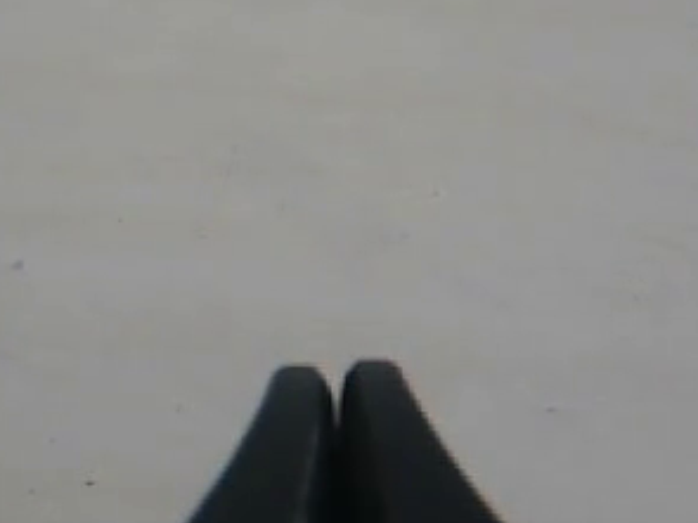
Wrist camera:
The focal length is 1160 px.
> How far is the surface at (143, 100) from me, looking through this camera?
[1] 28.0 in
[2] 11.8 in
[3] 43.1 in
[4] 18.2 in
4
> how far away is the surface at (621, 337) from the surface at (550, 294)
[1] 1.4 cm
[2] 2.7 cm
2
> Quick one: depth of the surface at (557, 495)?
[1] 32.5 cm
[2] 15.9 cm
1
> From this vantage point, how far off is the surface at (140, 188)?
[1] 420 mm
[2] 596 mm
1
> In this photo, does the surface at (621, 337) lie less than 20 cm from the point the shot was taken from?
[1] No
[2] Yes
1
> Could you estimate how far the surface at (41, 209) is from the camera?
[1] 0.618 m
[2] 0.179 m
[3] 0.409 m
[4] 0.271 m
3
